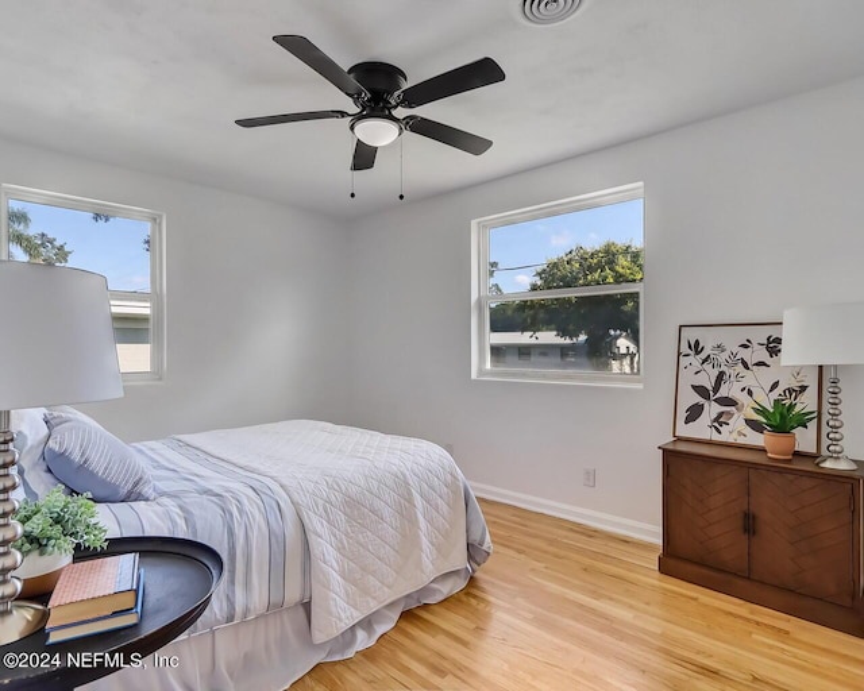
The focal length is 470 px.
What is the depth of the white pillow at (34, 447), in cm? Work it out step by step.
Edges: (32, 408), (37, 499)
Actual size ≈ 29.5 cm
Apparent size = √((37 − 32)² + (499 − 408)²) = 91 px
Distance from the camera = focal length × actual size / apparent size = 470 × 29.5 / 91 = 152.4 cm
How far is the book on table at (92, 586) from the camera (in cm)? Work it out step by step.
Edges: (46, 628), (138, 554)
Actual size ≈ 25.0 cm
Apparent size = √((138 − 46)² + (628 − 554)²) = 118 px
Distance from the camera = focal length × actual size / apparent size = 470 × 25.0 / 118 = 99.6 cm
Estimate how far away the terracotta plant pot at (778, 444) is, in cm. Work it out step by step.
Edges: (763, 445), (796, 445)
Actual size ≈ 15.7 cm
Apparent size = 796 − 763 = 33 px
Distance from the camera = focal length × actual size / apparent size = 470 × 15.7 / 33 = 223.6 cm
